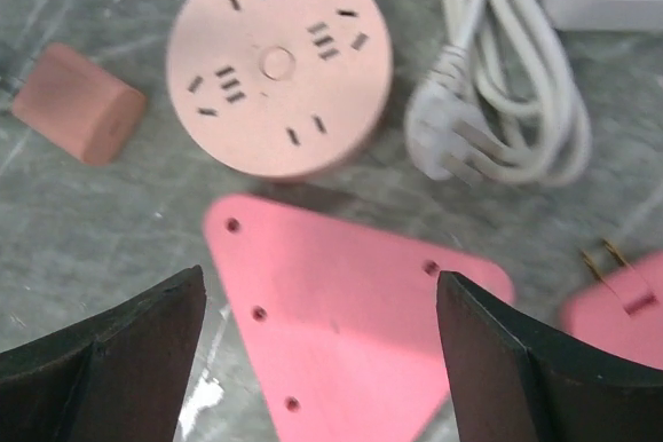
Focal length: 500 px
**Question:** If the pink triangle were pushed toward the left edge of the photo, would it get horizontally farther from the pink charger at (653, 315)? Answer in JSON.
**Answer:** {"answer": "yes"}

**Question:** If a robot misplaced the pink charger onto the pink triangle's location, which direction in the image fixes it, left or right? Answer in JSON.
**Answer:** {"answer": "right"}

